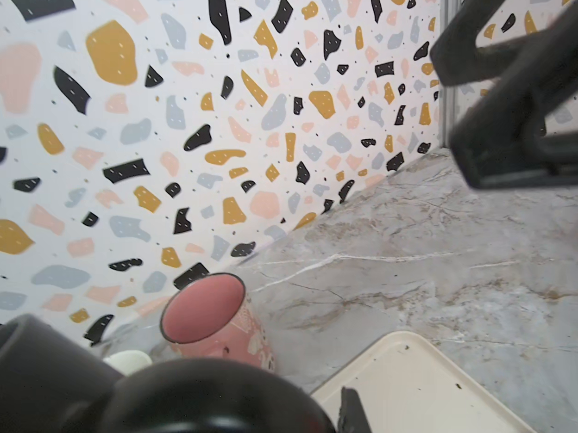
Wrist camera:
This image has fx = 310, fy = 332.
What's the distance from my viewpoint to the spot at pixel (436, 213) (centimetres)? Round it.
Around 53 cm.
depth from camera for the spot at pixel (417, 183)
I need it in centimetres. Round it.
63 cm from the camera.
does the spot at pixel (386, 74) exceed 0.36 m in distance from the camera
Yes.
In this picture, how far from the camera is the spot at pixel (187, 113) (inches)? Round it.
Somewhere near 19 in.
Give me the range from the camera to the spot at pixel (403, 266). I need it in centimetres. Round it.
The camera is 45 cm from the spot at pixel (403, 266).
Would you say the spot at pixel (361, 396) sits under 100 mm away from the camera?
No.
